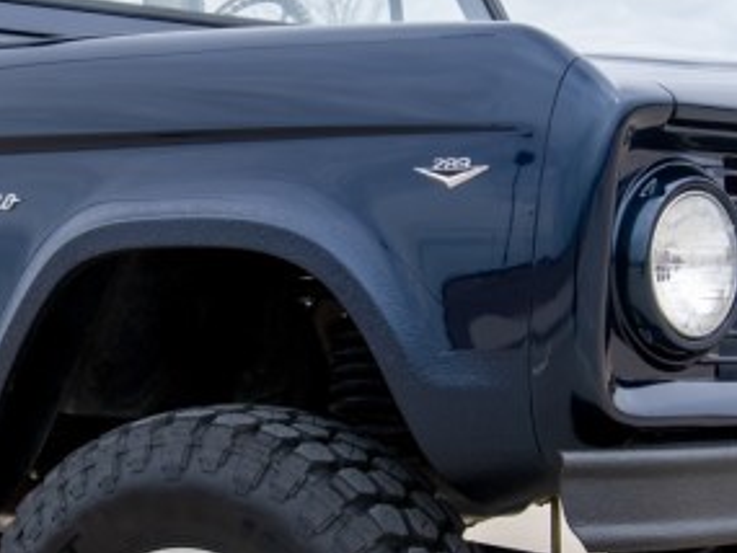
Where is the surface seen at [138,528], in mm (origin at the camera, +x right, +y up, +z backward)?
(-365, -400, -3912)

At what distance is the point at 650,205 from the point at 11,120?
1.22 metres

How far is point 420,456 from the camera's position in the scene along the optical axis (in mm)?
4144

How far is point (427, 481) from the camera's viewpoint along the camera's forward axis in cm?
389

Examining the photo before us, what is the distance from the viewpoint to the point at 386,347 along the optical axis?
3735 millimetres

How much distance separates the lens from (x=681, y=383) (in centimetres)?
383

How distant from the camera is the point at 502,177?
3.68 m

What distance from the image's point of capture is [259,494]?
3770 millimetres

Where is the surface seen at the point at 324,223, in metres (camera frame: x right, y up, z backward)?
(-0.07, 0.08, -3.83)

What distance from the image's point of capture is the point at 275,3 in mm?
5566

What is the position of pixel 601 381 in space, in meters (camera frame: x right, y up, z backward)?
(0.34, -0.15, -3.65)

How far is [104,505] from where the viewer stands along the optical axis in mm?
3936

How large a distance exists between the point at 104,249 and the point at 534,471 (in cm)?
85

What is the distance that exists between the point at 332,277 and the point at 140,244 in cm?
38

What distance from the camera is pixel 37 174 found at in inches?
168

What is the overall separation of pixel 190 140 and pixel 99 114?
223mm

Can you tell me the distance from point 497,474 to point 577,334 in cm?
25

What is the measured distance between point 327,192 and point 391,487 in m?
0.47
